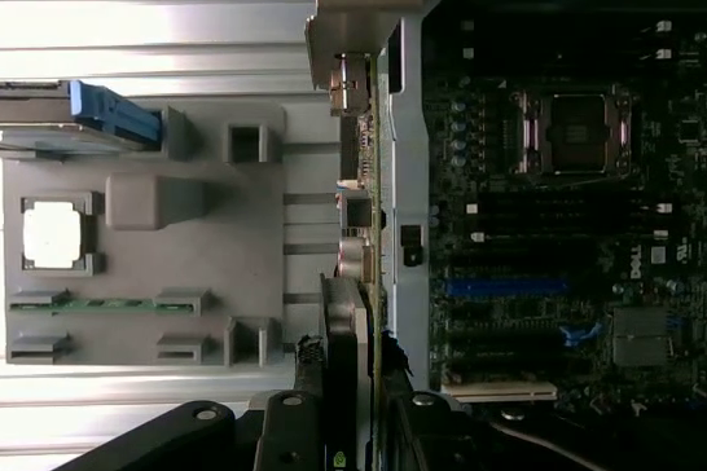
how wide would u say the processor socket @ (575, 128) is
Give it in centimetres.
Around 8.4 centimetres.

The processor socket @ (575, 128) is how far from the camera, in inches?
Around 15.2 inches.

